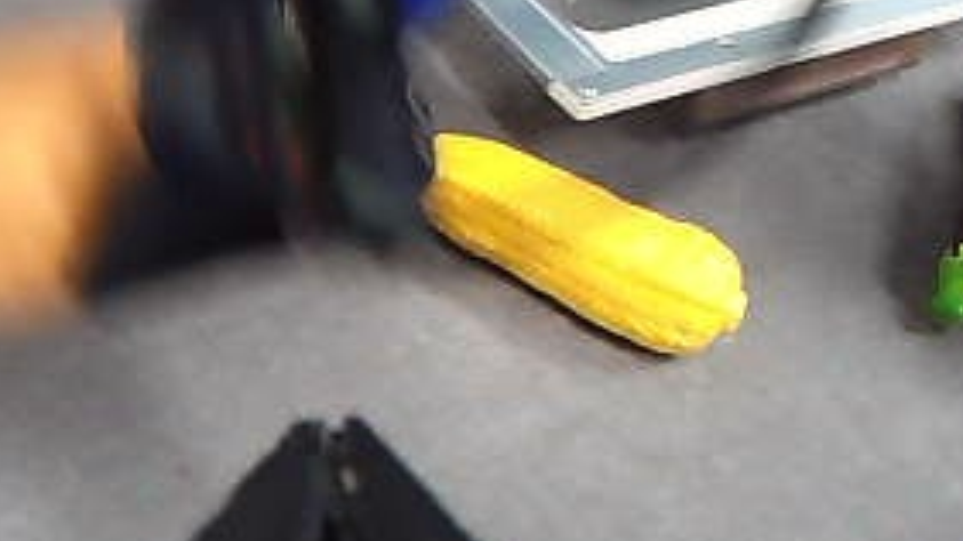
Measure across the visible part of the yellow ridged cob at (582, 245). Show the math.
True size ≈ 4.3 cm
Opposite edges: (559, 299), (606, 189)
Size in the image = sqrt((606 - 559)^2 + (299 - 189)^2) = 120 px
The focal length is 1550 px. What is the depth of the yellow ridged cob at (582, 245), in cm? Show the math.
Distance from the camera = focal length * true size / size in the image = 1550 * 4.3 / 120 = 55.5 cm
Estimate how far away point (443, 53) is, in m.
0.658
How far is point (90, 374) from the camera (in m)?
0.503
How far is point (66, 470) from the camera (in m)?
0.474
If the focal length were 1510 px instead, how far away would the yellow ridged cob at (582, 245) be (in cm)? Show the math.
Distance from the camera = focal length * true size / size in the image = 1510 * 4.3 / 120 = 54.1 cm
